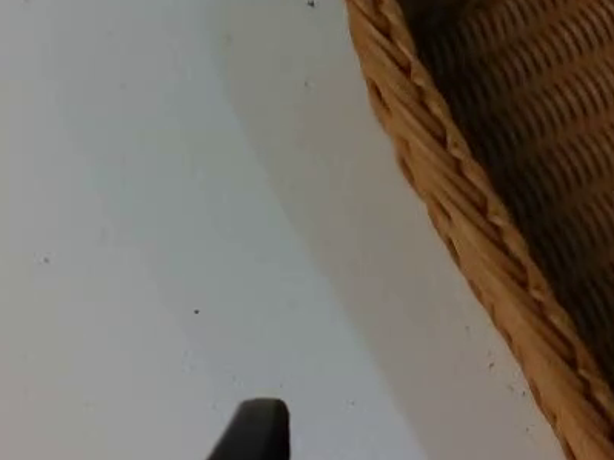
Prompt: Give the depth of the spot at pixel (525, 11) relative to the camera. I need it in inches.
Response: 15.3 inches.

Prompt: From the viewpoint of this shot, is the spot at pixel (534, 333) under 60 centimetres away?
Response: Yes.

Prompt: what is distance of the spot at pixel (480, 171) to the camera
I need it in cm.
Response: 29.3 centimetres.

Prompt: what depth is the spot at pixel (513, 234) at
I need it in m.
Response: 0.287 metres.

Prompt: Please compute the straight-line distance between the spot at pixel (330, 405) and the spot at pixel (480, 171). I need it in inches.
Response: 3.9 inches.

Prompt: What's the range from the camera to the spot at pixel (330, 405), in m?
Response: 0.331 metres.

